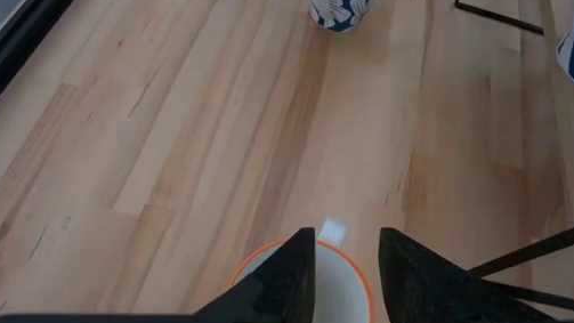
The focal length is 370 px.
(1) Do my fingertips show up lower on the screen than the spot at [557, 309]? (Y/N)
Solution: N
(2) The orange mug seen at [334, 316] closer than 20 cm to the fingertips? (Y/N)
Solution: Y
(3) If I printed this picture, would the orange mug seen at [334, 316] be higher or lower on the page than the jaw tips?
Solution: lower
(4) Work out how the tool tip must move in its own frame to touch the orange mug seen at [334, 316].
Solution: 0.2 cm to the left / 9.2 cm down / 8.1 cm forward
